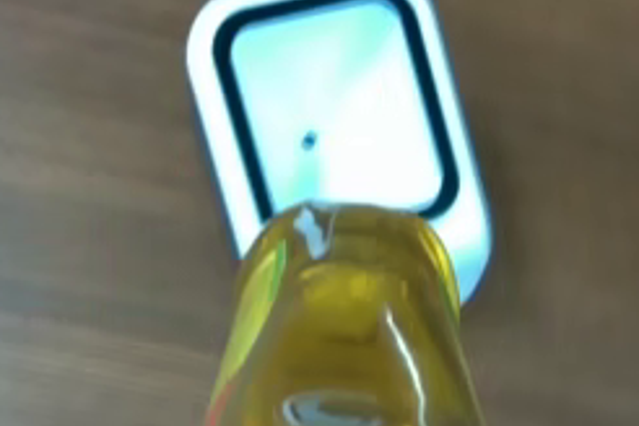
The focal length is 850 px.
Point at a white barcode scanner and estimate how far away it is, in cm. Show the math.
Pixel: (331, 105)
Endpoints: (213, 177), (463, 114)
Apparent span = sqrt((463 - 213)**2 + (177 - 114)**2) = 258 px
True span ~ 9.1 cm
Distance from the camera = focal length * true span / apparent span = 850 * 9.1 / 258 = 30.0 cm
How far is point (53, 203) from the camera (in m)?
0.344
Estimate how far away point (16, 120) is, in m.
0.352
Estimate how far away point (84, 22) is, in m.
0.368
